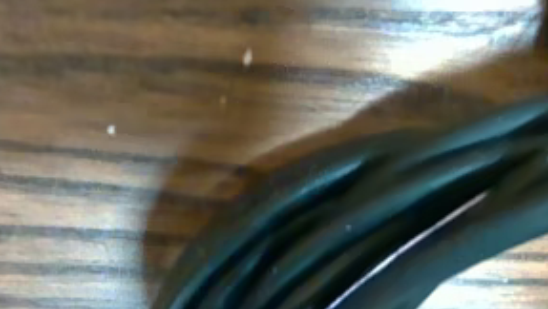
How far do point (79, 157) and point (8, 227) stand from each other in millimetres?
14

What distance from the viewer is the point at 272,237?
0.078 meters

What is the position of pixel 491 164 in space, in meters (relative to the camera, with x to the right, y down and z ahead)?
(0.025, 0.001, 0.069)

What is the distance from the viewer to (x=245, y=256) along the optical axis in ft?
0.259

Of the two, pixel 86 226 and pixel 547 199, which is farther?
pixel 86 226

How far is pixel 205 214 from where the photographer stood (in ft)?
0.279

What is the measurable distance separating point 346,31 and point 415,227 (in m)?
0.025

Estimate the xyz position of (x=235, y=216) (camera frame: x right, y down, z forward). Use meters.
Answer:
(-0.005, 0.008, 0.080)

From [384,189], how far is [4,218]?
0.050m

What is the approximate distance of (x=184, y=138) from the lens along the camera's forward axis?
81 millimetres

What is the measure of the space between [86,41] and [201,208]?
25mm

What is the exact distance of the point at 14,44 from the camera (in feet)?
0.249

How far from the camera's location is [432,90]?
0.079 metres

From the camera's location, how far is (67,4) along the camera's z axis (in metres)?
0.074

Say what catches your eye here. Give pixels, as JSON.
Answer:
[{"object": "coiled strands", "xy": [482, 203]}]

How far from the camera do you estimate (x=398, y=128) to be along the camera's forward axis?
80 millimetres
